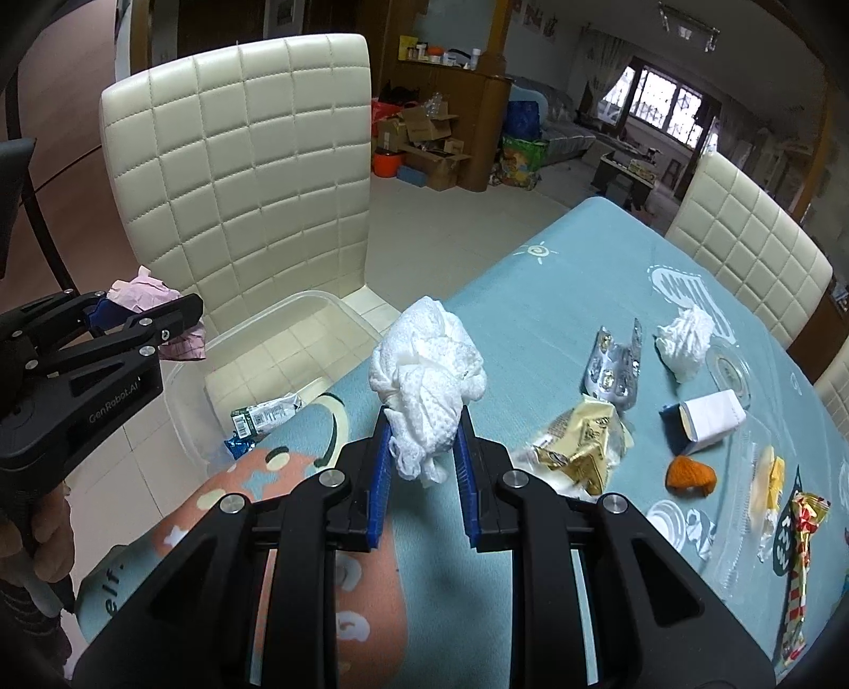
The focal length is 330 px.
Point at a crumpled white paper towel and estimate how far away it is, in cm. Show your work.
Position in the image: (427, 379)
Opposite edges: (369, 367), (462, 408)
Span in the image = √((462 - 369)² + (408 - 367)²) = 102 px
Actual span ≈ 3.7 cm
Distance from the camera = focal length × actual span / span in the image = 330 × 3.7 / 102 = 12.0 cm
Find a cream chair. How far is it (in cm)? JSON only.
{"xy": [250, 159], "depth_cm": 33.9}
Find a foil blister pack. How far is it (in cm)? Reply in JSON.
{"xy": [613, 371], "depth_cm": 20.5}
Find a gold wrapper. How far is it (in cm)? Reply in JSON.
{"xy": [576, 448], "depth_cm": 14.3}
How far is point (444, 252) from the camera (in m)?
1.59
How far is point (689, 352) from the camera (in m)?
0.19
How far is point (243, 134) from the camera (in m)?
0.31
